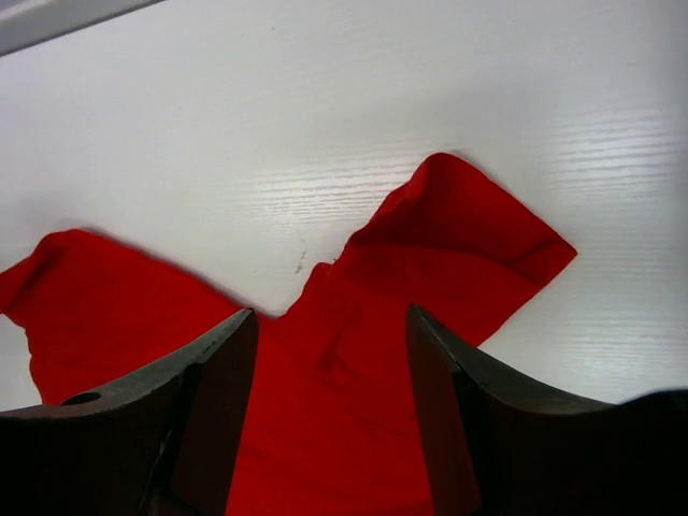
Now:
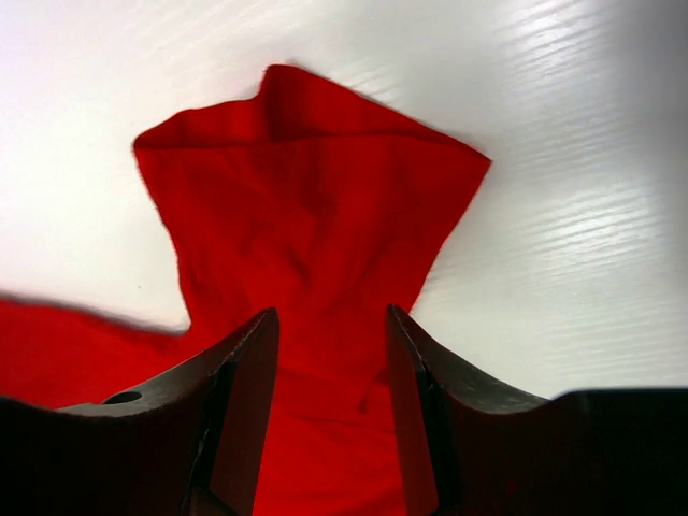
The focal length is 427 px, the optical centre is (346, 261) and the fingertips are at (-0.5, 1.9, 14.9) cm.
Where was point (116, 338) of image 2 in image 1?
[219, 306]
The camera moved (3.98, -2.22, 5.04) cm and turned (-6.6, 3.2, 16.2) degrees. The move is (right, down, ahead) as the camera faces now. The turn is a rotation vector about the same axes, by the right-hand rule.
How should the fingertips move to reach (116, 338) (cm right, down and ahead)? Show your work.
Same point in image 1: (219, 306)
Lens distortion: small
Without the rotation = (219, 306) rotated by (6.6, -3.2, -16.2) degrees = (205, 295)
Shift in x = 205 − 116 = 89 px
Pixels from centre = 205 − 346 = -141 px
Depth = (focal length × move right − pixels from centre × move ahead) ÷ shift = (427 × 3.98 − (-141) × 5.04) ÷ 89 = (1699.46 − (-710.64)) ÷ 89 = 2410.1 ÷ 89 = 27.1 cm
Right of the camera = (x − centre x) × depth ÷ focal length = (116 − 346) × 27.1 ÷ 427 = -14.6 cm
Down from the camera = (y − centre y) × depth ÷ focal length = (338 − 261) × 27.1 ÷ 427 = 4.9 cm
Offset = (right, down, depth) − fingertips = (-14.6, 4.9, 27.1) − (-0.5, 1.9, 14.9) = (-14.1, 3.0, 12.2) cm
Would the fingertips close on that exact spot? no
